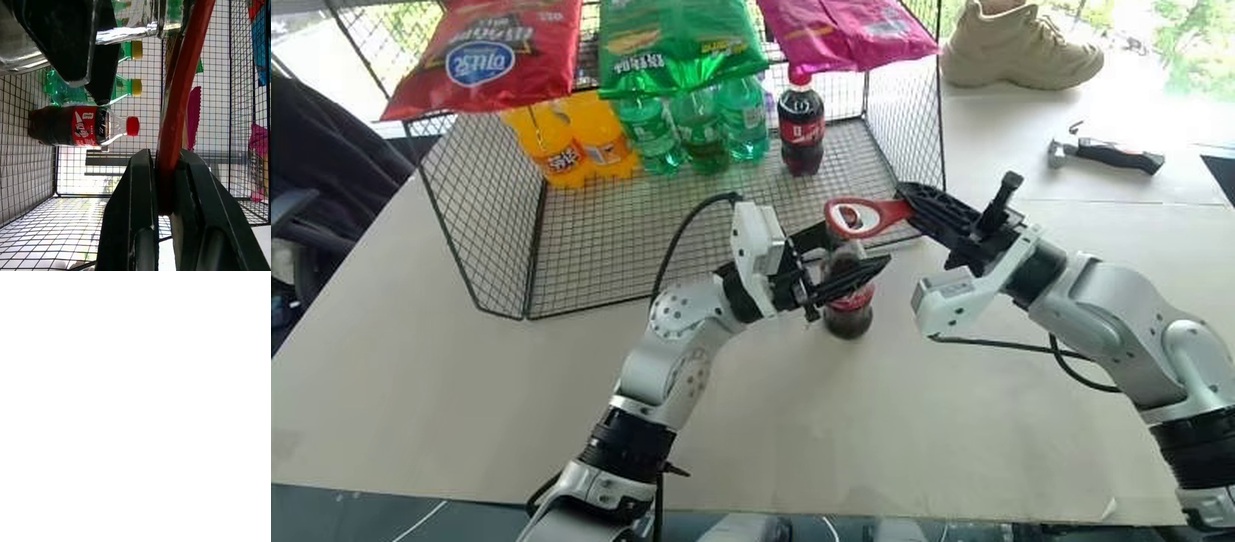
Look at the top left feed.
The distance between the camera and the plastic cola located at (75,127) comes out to 30 cm.
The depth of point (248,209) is 36 cm.
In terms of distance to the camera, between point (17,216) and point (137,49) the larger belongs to point (137,49).
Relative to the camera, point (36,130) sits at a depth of 30 cm.
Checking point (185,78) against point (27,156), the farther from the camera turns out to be point (27,156).
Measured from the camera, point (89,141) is 31 cm away.
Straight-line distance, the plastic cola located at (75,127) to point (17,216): 13 cm.
